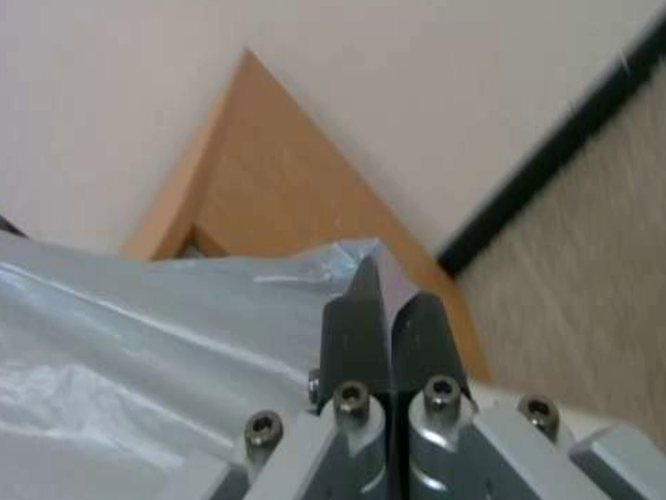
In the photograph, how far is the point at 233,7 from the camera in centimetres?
60.4

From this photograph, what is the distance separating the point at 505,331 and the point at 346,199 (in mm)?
288

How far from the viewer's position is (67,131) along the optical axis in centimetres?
66.3

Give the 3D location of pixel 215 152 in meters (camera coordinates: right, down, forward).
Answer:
(-0.099, -0.062, 0.388)

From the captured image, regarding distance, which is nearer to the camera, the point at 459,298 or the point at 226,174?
the point at 226,174

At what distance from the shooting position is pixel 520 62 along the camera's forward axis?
2.155ft

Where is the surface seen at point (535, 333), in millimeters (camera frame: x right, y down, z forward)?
(281, 87, 625)

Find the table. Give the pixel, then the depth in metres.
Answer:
(269,182), 0.438 metres

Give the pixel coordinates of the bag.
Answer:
(82, 368)

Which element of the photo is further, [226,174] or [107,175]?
[107,175]

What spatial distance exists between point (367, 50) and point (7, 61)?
489mm

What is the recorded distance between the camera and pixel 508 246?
740mm

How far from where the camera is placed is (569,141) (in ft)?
2.328

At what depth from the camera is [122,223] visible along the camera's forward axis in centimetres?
72.6

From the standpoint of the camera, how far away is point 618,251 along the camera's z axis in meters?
0.586

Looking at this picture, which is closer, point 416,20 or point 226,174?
point 226,174

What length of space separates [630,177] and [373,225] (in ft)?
1.197

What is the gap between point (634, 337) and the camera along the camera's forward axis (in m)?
0.518

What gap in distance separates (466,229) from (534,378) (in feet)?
0.766
